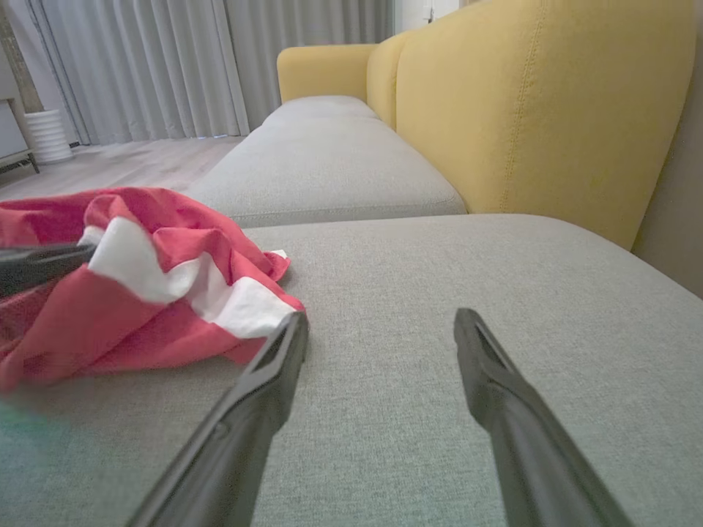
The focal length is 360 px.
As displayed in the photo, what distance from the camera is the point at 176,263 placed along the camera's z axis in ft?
0.794

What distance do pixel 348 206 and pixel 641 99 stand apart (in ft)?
1.613

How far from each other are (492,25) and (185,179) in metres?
2.024

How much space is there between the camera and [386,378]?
22.0cm

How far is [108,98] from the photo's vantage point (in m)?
3.421

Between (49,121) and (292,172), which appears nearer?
(292,172)

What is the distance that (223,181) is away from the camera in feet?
2.412

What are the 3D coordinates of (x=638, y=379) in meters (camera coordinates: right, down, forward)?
(0.184, 0.074, 0.211)

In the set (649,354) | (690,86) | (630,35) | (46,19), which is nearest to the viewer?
(649,354)

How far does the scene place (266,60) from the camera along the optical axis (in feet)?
11.065

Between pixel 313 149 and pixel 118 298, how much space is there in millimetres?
780

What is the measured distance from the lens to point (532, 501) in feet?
0.177

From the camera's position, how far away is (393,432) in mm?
189

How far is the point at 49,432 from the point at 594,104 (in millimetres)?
719

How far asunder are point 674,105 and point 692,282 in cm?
29.1

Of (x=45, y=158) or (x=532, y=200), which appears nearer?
(x=532, y=200)

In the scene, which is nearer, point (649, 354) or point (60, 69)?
point (649, 354)

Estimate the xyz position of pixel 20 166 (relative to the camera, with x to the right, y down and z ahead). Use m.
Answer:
(-2.429, -0.712, 2.777)

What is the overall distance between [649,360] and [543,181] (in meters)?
0.438

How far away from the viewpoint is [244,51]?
3.337 metres

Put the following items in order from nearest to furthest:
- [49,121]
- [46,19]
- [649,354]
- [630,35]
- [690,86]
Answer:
[649,354] < [630,35] < [690,86] < [49,121] < [46,19]

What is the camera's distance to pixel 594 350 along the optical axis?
0.234 meters

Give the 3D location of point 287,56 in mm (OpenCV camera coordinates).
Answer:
(-441, -1435, 2643)
